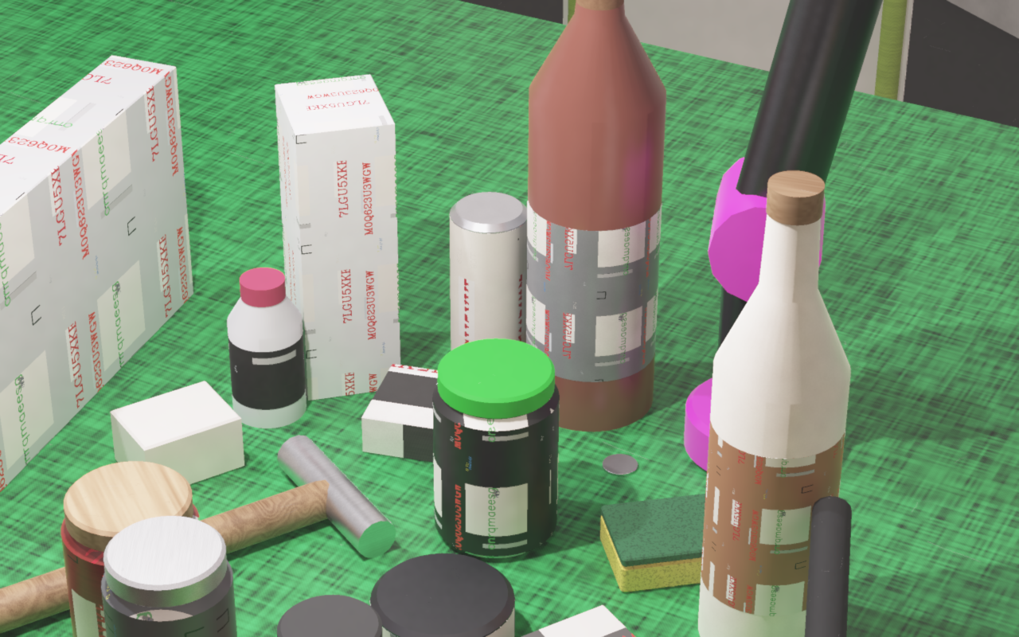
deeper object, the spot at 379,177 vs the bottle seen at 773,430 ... The spot at 379,177
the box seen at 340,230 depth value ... 5.0 feet
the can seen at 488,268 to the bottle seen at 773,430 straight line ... 1.1 feet
